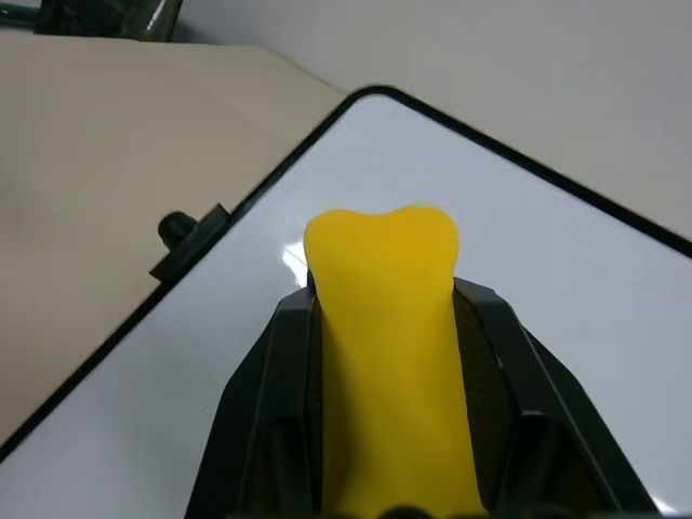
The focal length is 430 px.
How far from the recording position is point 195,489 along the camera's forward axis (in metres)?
0.06

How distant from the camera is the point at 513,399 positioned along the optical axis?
63 mm

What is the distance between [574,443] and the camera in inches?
2.34

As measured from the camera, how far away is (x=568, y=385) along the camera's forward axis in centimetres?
6.6

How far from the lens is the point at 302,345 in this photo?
0.07 meters

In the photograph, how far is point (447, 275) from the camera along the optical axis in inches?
3.81

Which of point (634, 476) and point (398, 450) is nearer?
point (634, 476)

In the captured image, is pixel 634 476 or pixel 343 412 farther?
pixel 343 412

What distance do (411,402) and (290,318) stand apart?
3.0 cm

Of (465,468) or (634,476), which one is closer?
(634,476)

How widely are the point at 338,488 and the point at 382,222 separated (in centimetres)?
5.7

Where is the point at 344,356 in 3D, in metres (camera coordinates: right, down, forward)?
(0.001, 0.020, 0.088)

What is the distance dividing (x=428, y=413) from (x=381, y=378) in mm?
11

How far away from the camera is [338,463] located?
0.08 m

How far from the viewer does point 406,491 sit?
3.10 inches

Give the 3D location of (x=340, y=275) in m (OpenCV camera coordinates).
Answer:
(0.000, 0.004, 0.096)

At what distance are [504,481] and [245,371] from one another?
4.5 centimetres

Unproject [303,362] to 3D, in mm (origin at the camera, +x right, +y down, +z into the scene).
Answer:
(-6, 17, 68)

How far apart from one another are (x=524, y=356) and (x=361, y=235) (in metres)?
0.05

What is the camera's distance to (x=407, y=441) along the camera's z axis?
0.271 ft
